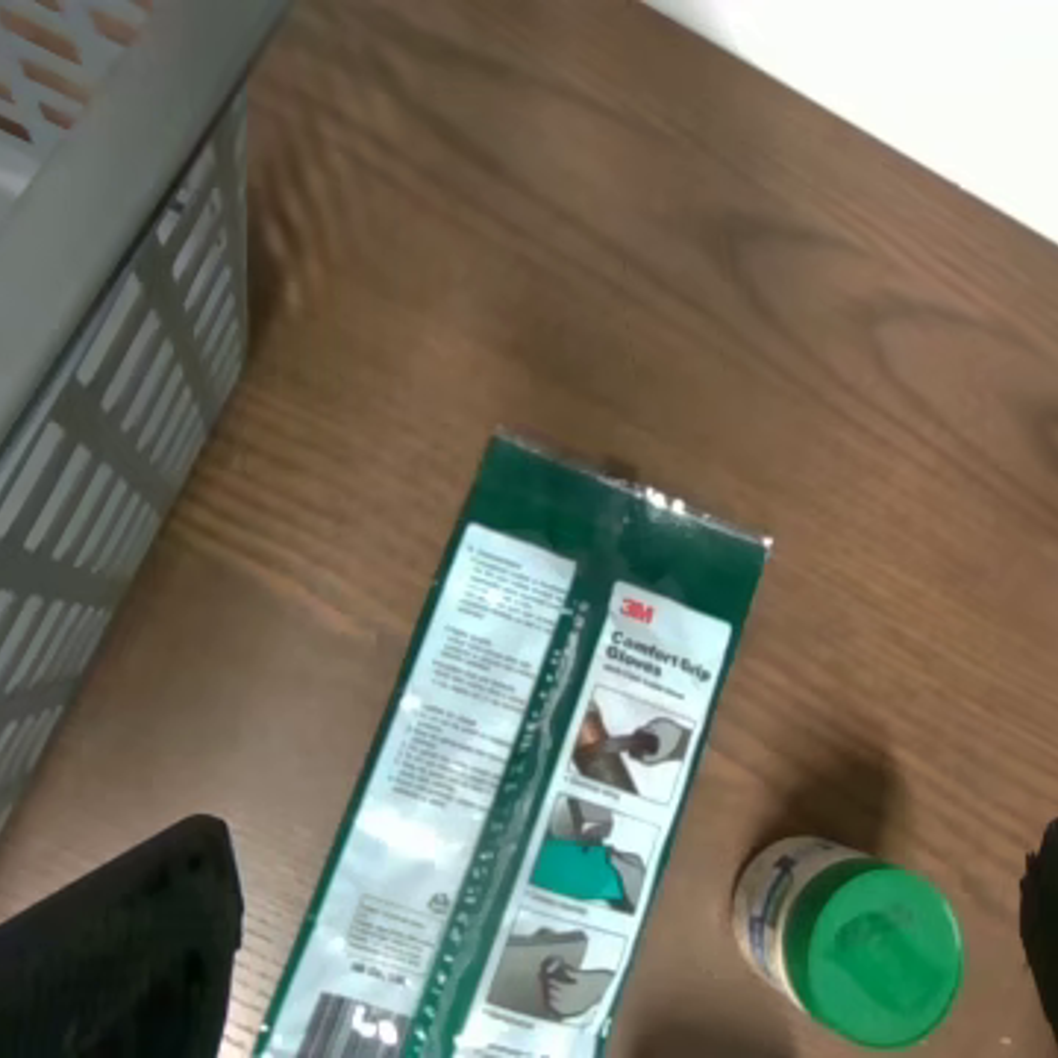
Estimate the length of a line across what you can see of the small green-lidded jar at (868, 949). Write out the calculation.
Real span ≈ 9.7 cm
Edge pixels: (739, 885), (957, 994)
Apparent span = sqrt((957 - 739)^2 + (994 - 885)^2) = 244 px
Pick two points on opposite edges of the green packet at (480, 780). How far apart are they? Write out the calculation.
Real span ≈ 13.5 cm
Edge pixels: (373, 740), (667, 852)
Apparent span = sqrt((667 - 373)^2 + (852 - 740)^2) = 315 px
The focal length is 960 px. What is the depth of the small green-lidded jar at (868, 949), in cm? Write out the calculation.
Depth = focal length * real span / apparent span = 960 * 9.7 / 244 = 38.2 cm
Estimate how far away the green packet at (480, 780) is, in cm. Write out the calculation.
Depth = focal length * real span / apparent span = 960 * 13.5 / 315 = 41.1 cm
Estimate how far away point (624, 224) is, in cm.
47.1
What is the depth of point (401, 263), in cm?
44.0
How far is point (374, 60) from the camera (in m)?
0.453
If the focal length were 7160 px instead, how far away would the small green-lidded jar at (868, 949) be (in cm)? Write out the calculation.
Depth = focal length * real span / apparent span = 7160 * 9.7 / 244 = 284.6 cm
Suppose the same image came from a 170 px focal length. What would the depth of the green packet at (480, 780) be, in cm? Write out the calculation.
Depth = focal length * real span / apparent span = 170 * 13.5 / 315 = 7.3 cm
